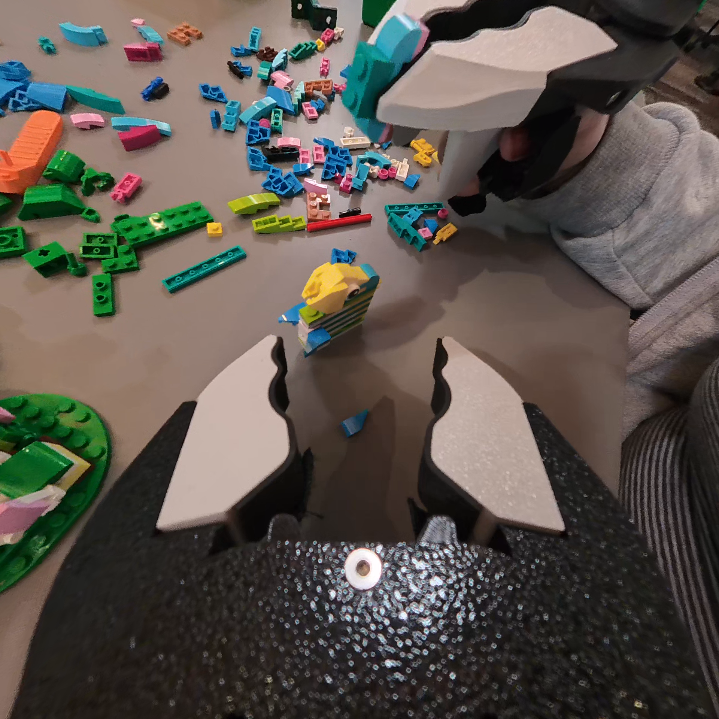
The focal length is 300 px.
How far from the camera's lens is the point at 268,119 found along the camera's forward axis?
0.779 feet

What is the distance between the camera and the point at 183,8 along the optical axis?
27.3cm

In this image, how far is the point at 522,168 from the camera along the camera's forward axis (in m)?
0.13

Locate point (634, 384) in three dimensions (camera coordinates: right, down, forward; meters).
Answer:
(0.232, 0.021, 0.254)

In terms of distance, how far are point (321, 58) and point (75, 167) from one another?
0.793 feet

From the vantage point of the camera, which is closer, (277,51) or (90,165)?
(90,165)

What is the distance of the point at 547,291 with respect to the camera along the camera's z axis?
22.3 centimetres

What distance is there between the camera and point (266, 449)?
7.5 centimetres

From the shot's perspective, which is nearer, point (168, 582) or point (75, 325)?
point (168, 582)

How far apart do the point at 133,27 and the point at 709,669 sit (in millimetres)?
554

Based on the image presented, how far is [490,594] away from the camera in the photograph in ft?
0.15

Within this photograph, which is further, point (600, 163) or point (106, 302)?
point (600, 163)

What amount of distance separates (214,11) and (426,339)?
369 millimetres

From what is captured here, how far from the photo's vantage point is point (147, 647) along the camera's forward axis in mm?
41

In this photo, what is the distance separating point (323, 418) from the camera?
15.5 cm

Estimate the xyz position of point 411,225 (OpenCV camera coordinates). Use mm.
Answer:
(36, -93, 209)

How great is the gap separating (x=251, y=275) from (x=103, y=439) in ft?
0.35

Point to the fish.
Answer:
(336, 307)
